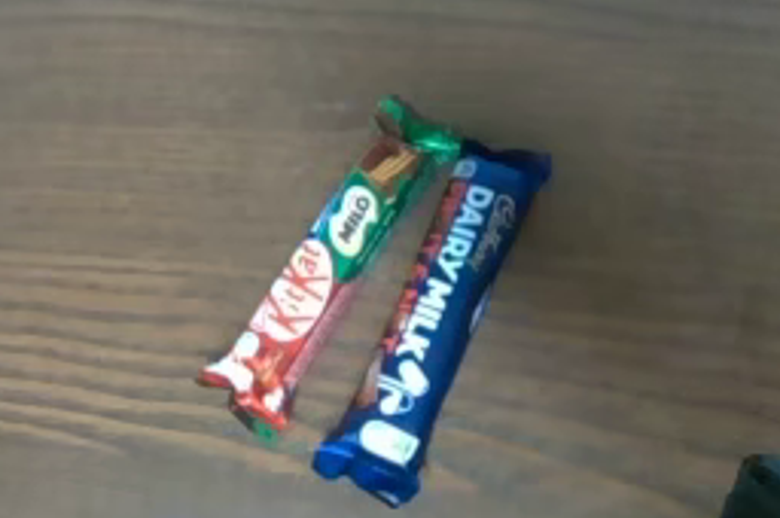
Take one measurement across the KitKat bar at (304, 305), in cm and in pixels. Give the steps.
Actual size ≈ 13.7 cm
Edge pixels: (236, 409), (426, 123)
Size in the image = sqrt((426 - 236)^2 + (409 - 123)^2) = 343 px
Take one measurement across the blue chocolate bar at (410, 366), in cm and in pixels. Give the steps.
Actual size ≈ 13.7 cm
Edge pixels: (361, 485), (498, 153)
Size in the image = sqrt((498 - 361)^2 + (485 - 153)^2) = 359 px
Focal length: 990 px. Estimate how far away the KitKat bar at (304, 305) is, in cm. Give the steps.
Depth = focal length * actual size / size in the image = 990 * 13.7 / 343 = 39.5 cm
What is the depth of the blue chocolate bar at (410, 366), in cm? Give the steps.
Depth = focal length * actual size / size in the image = 990 * 13.7 / 359 = 37.8 cm
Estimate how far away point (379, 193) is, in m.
0.39
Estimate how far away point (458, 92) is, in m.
0.42
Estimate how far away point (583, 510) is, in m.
0.35
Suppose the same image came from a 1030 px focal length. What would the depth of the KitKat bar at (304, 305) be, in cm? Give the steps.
Depth = focal length * actual size / size in the image = 1030 * 13.7 / 343 = 41.1 cm
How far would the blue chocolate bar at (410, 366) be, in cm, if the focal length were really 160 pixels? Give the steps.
Depth = focal length * actual size / size in the image = 160 * 13.7 / 359 = 6.1 cm
